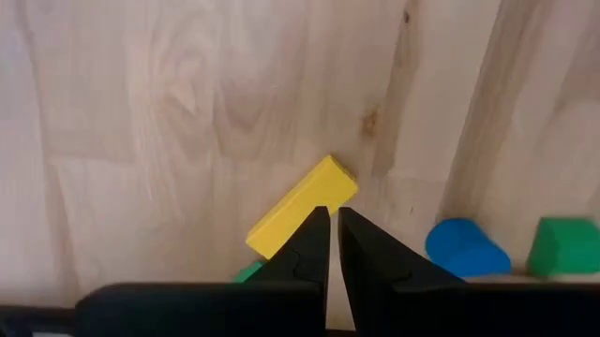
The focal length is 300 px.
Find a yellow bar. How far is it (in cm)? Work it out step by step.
Location: (295, 211)
Endpoints: (258, 254), (345, 169)
Size in pixels = √((345 − 258)² + (254 − 169)²) = 122 px
True size ≈ 7.2 cm
Distance = focal length × true size / size in pixels = 300 × 7.2 / 122 = 17.7 cm
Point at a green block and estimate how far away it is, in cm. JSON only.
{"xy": [562, 245], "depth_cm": 17.7}
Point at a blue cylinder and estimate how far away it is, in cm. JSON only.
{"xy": [466, 248], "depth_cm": 16.3}
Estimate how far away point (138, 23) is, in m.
0.148
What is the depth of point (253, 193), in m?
0.183
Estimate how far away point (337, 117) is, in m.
0.165
